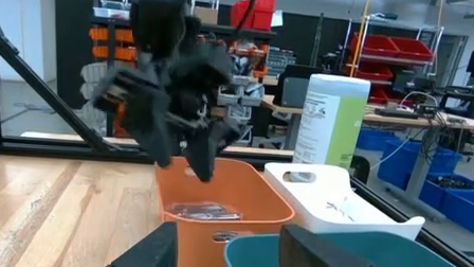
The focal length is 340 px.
Need the left-right offset of the orange tray @ (x=237, y=189) wrt the fingertips. (Unit: inches) Format: JSON Count left as positive.
Answer:
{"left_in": -2.3}
What is the depth value of the orange tray @ (x=237, y=189)? (Unit: inches) Format: JSON
Answer:
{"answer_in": 21.4}
